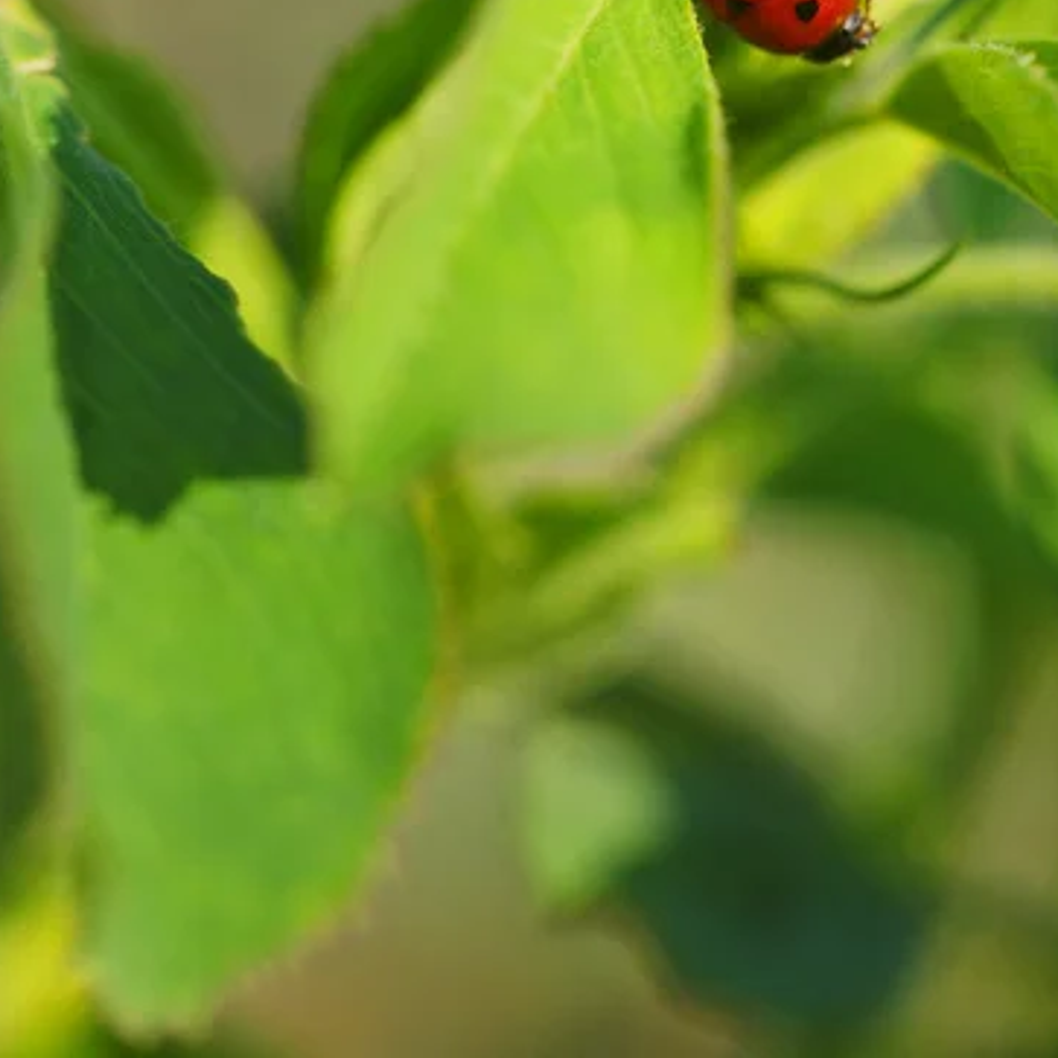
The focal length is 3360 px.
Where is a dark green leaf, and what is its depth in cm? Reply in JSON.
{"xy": [185, 581], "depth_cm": 7.1}
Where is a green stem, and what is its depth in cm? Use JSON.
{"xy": [972, 281], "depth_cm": 8.5}
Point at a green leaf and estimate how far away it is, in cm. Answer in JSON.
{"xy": [531, 231], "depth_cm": 6.1}
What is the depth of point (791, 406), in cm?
10.6
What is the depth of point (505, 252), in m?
0.060
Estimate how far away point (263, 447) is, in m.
0.070
